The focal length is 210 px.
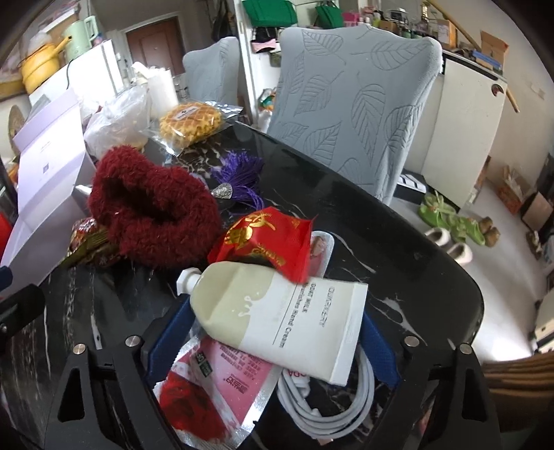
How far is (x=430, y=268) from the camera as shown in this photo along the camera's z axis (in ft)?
0.42

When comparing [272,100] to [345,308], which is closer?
[345,308]

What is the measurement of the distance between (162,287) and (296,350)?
110mm

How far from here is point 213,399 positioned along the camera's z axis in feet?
0.25

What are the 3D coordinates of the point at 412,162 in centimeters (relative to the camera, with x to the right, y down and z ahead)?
(97.3, -51.1, 118.4)

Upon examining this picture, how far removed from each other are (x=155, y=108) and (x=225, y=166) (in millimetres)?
253

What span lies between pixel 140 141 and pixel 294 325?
42.1 cm

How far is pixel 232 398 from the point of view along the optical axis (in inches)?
3.04

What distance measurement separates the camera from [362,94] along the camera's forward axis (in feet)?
1.11

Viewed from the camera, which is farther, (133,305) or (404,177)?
(404,177)

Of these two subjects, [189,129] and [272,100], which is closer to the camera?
[189,129]

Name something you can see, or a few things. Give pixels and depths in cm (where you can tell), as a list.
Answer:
- pink sachet (229, 381): 8.4 cm
- cream hand cream tube (277, 312): 9.8 cm
- coiled white cable (332, 405)
- red packet (267, 242): 11.6 cm
- purple tassel (239, 180): 19.1 cm

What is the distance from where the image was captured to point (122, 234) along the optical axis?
113 mm

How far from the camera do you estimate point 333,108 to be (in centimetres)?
40.3

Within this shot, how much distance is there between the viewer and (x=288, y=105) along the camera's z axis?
1.643 feet

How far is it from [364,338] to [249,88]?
2.17 metres

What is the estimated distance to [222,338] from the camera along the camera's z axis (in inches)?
3.74

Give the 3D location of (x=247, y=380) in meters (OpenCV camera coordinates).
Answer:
(-0.012, 0.068, 0.084)
